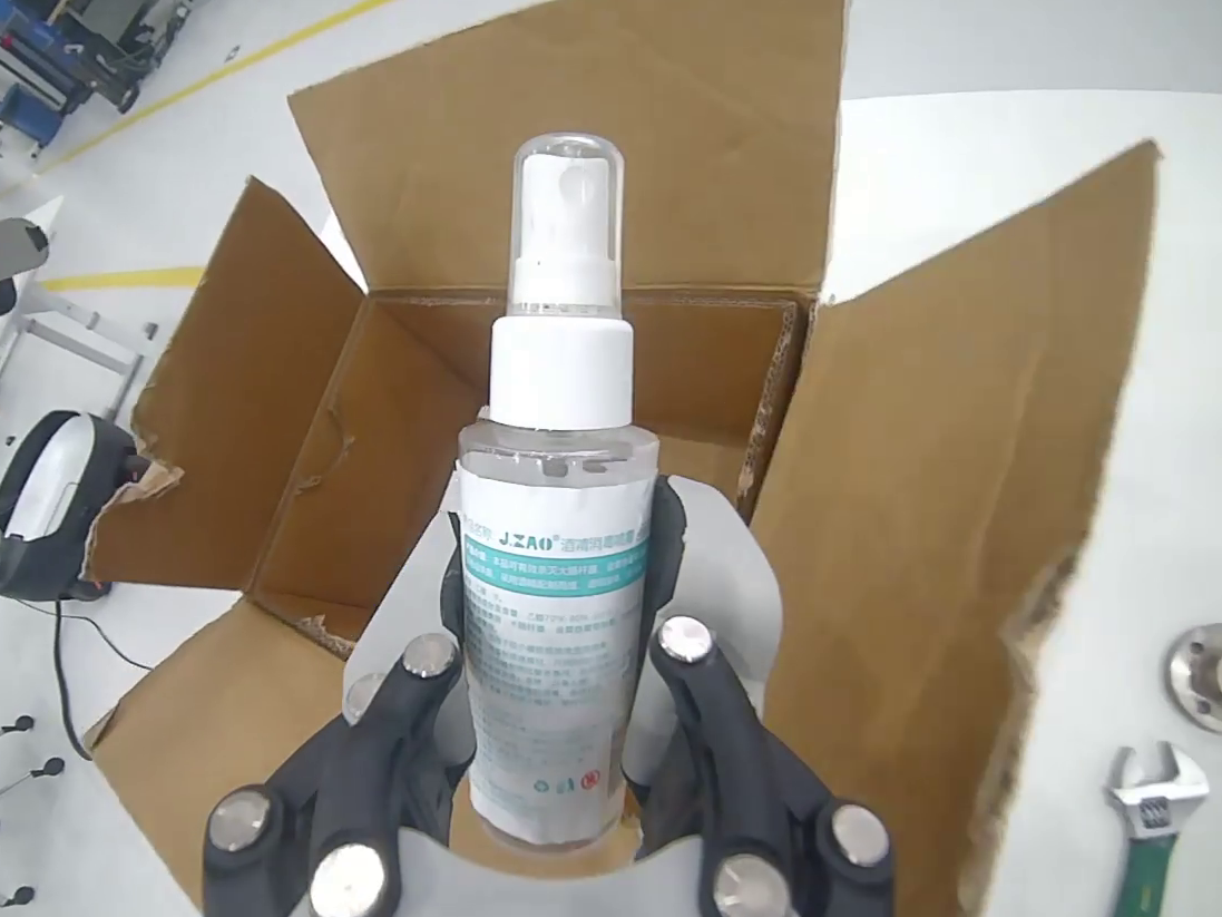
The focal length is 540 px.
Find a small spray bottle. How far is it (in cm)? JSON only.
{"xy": [555, 474], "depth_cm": 9.2}
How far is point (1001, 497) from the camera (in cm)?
12.4
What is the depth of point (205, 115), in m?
2.807
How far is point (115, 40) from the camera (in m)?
3.336
